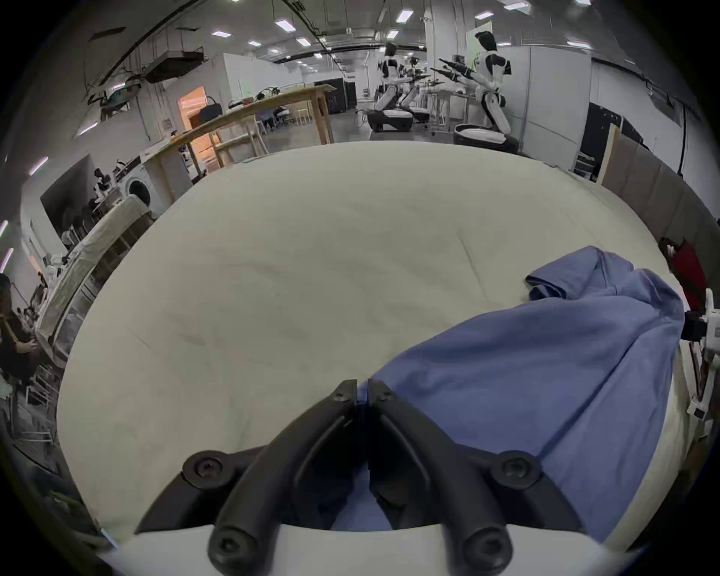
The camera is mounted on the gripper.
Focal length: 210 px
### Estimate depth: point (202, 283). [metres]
0.252m

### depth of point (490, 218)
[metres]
0.290m

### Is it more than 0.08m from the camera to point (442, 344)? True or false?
true

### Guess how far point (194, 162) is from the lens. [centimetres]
164.8cm

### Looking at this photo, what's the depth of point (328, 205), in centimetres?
34.6cm

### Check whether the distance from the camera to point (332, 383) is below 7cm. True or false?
false

